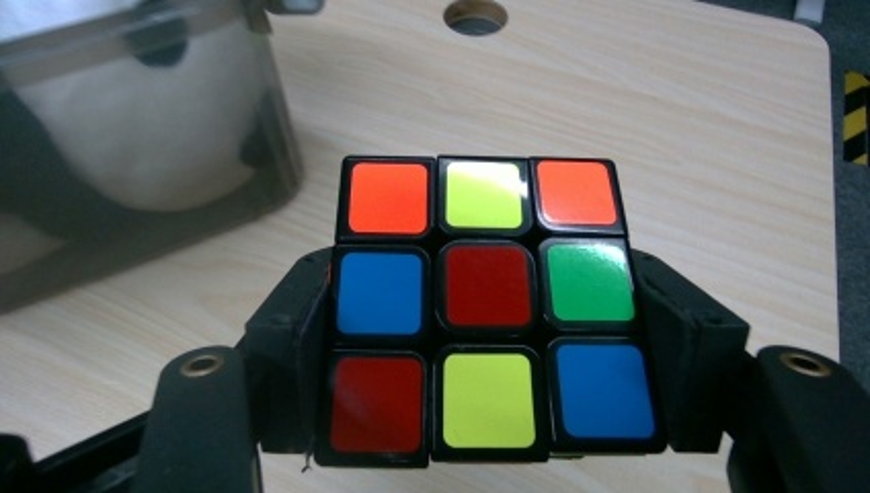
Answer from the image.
Seen from the camera, which is farther off, the plush panda at [134, 140] or the colour puzzle cube at [487, 362]? The plush panda.
